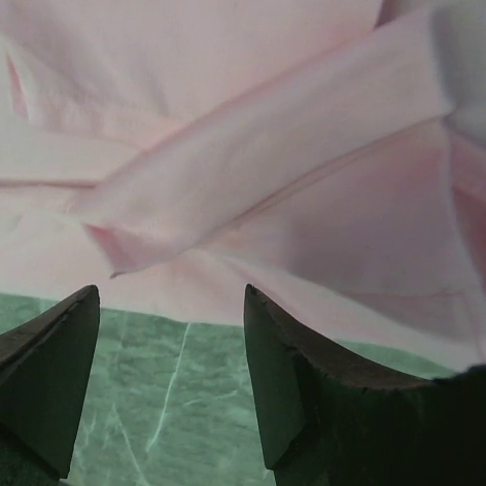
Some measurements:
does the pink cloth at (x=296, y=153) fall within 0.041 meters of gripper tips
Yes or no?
no
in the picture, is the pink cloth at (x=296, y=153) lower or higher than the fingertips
higher
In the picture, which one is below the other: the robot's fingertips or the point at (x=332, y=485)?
the point at (x=332, y=485)
